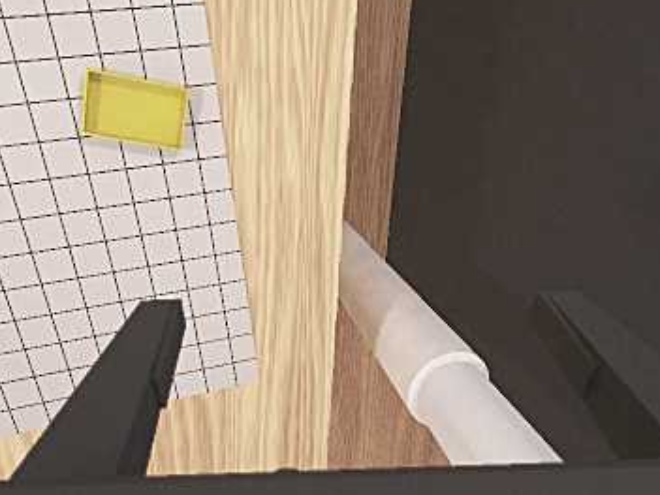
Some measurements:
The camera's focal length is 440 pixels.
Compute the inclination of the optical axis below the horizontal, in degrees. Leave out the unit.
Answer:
63
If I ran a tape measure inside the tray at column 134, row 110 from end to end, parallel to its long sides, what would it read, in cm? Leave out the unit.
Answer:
7
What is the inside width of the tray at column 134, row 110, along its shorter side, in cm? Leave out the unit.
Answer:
4
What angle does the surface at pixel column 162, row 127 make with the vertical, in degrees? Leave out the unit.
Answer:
90
